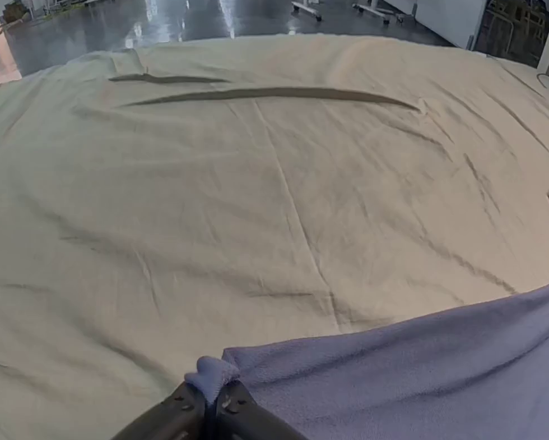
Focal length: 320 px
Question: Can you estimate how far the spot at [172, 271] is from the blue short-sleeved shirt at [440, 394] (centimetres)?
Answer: Around 21.1cm

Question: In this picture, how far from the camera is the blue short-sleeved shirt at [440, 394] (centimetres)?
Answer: Around 17.2cm

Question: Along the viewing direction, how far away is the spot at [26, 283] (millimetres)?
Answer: Around 208mm

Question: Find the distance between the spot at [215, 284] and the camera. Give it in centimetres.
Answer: Around 22.5cm

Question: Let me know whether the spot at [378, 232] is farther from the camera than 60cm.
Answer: No

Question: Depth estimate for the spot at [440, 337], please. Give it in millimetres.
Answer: Around 192mm

